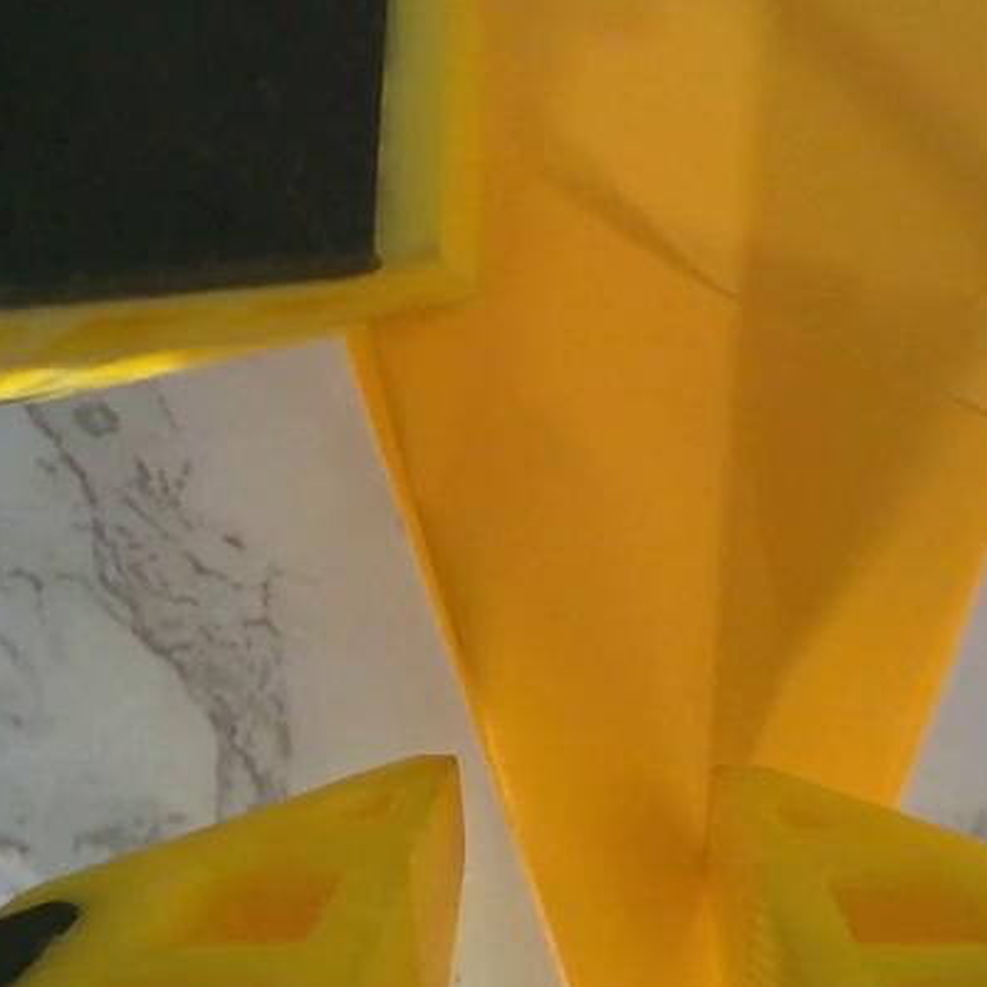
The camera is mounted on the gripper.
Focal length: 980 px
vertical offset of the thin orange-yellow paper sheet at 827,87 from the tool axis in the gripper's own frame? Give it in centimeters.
The gripper's vertical error to the thin orange-yellow paper sheet at 827,87, expressed in its own frame, is 6.1 cm up.
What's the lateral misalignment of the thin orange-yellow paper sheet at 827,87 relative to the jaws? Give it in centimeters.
2.7 cm to the right, approximately.
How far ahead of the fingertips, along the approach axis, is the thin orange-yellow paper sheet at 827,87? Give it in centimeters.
The thin orange-yellow paper sheet at 827,87 is 5.1 cm ahead.
